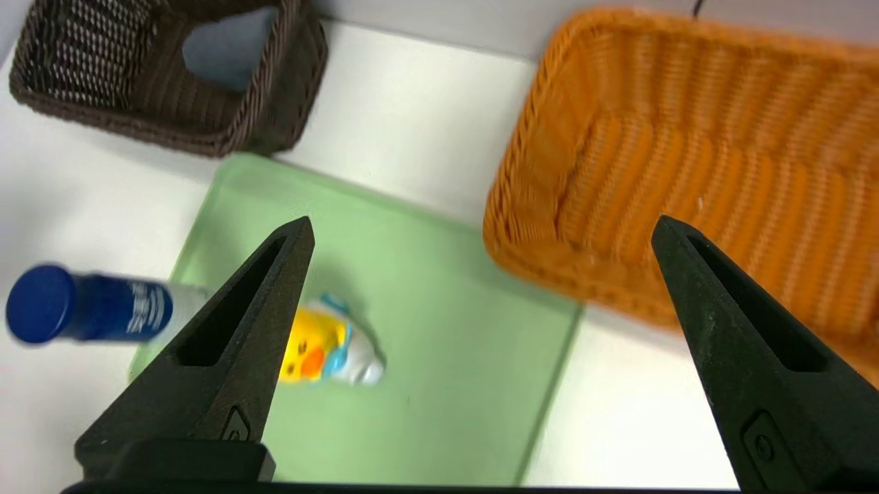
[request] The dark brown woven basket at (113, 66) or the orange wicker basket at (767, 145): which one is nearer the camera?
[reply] orange wicker basket
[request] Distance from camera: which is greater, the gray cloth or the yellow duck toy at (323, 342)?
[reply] gray cloth
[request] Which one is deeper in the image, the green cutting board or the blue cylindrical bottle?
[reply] green cutting board
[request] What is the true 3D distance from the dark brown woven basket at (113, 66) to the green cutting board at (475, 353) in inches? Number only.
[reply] 19.8
